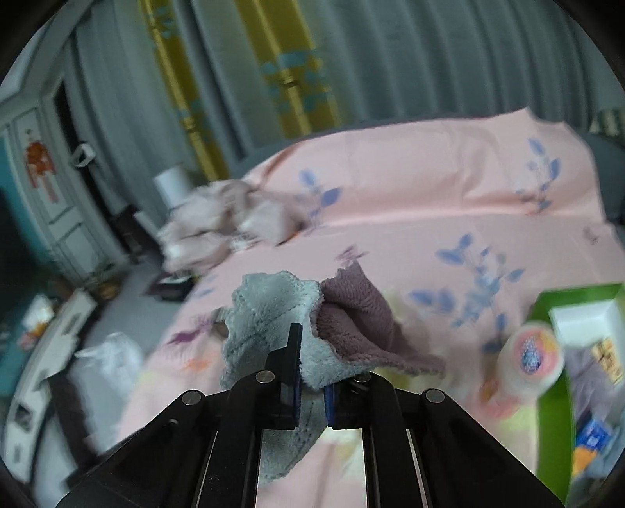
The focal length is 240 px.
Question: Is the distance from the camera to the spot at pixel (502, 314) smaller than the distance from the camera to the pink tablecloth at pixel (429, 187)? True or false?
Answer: true

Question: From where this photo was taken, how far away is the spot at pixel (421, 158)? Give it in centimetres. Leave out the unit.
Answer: 45.0

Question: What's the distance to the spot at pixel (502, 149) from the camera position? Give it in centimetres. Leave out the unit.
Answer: 36.9

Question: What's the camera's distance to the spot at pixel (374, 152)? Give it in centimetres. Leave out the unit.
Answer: 48.7

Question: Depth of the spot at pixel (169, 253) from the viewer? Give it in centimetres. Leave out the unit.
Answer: 53.8

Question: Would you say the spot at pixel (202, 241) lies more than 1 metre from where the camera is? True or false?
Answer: false

